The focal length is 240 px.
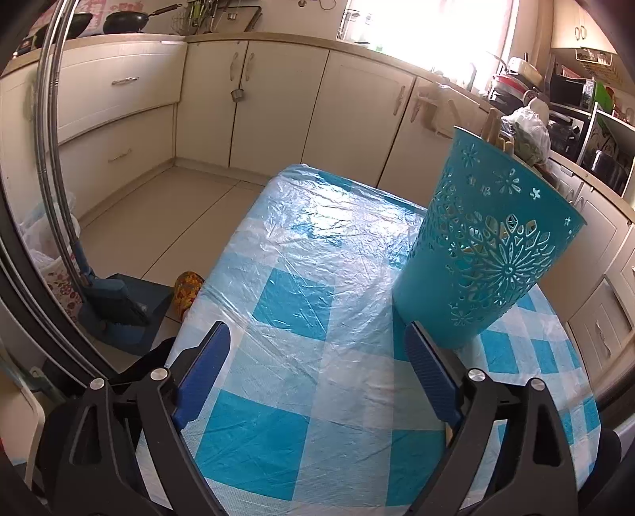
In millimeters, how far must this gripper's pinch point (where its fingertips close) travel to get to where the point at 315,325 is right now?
49

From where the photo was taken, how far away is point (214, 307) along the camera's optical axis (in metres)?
0.16

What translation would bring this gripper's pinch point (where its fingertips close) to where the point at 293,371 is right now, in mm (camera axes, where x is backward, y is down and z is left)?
(-15, 39, 14)

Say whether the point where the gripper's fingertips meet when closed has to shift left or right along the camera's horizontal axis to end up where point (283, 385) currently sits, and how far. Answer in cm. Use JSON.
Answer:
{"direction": "left", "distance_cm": 2.0}

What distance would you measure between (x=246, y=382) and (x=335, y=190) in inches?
11.21

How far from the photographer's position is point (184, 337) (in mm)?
139

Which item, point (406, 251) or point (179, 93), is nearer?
point (406, 251)

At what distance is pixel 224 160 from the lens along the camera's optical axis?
1134 millimetres

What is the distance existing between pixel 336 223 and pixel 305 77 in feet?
2.94

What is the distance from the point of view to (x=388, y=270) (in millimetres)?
248

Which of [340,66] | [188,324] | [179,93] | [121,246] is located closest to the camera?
[188,324]

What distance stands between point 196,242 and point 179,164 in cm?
69.6

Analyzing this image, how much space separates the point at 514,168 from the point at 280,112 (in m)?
1.07

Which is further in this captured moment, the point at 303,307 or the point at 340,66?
the point at 340,66

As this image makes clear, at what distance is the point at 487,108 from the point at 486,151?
106.4cm

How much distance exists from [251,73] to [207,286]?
1081 millimetres

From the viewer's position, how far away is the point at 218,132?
3.397 feet

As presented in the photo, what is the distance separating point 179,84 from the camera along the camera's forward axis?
850 mm

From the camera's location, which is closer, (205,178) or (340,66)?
(340,66)

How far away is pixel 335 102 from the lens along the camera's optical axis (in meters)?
0.88

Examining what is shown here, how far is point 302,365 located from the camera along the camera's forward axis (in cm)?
15.0

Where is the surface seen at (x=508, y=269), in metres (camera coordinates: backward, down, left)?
(-0.118, 0.007, -0.121)

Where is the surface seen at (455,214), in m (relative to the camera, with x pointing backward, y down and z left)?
(-0.137, -0.028, -0.090)

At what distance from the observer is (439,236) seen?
15.4cm

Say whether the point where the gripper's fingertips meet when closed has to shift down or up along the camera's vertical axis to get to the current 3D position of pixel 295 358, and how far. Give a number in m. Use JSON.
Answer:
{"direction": "down", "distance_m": 0.032}

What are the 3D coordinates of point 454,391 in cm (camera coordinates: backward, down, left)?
(-6.4, 4.5, -4.7)

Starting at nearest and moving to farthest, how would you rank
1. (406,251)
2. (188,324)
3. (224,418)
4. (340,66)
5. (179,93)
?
(224,418) < (188,324) < (406,251) < (340,66) < (179,93)
